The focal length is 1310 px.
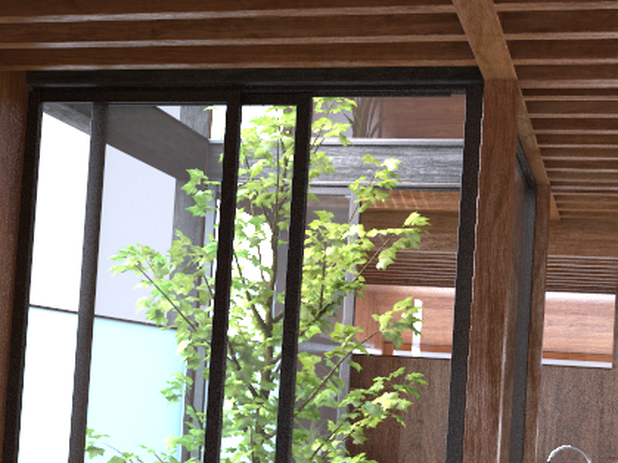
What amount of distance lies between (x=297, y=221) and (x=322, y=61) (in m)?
0.56

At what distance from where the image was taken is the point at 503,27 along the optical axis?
3611 mm

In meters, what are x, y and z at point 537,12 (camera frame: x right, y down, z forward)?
(0.60, -0.58, 3.60)

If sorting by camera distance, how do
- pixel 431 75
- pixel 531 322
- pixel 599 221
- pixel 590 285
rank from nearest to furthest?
pixel 431 75 < pixel 531 322 < pixel 599 221 < pixel 590 285

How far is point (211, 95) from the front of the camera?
4.37 meters

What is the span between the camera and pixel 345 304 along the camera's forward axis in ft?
20.6

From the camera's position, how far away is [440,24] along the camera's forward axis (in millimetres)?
3655

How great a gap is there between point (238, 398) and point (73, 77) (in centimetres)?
124

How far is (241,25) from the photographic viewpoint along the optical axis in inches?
149

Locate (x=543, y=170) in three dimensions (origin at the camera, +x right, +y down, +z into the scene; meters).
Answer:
(1.00, -0.26, 5.74)

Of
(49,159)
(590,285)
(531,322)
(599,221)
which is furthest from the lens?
(590,285)

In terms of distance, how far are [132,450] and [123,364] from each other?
0.29 m

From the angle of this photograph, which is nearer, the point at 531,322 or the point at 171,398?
the point at 171,398

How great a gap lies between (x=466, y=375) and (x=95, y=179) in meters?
1.41

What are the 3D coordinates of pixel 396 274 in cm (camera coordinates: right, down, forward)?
(62, 32, 947)

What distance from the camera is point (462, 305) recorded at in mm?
4130

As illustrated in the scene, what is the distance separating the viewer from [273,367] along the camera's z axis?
168 inches

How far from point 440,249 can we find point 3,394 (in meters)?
3.62

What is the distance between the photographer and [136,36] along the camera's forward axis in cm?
385

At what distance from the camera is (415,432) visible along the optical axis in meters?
9.47

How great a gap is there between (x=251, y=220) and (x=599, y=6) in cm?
145

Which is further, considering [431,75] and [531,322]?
[531,322]

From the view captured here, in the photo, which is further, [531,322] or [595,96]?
[531,322]
